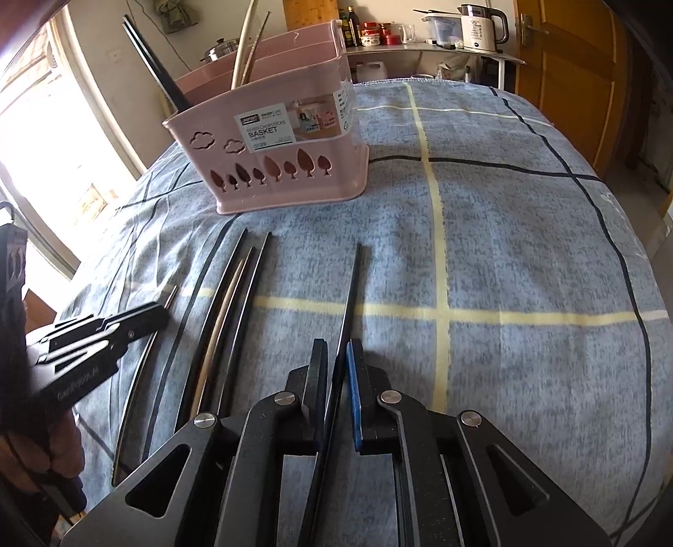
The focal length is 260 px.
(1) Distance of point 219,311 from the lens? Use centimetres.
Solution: 16.2cm, roughly.
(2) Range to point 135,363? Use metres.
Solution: It's about 0.153m away.
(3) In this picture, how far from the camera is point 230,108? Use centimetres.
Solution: About 13.8cm from the camera.
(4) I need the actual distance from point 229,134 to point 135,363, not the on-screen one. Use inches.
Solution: About 7.6in.
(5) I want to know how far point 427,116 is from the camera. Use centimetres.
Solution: Close to 26.1cm.
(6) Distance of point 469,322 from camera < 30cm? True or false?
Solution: true
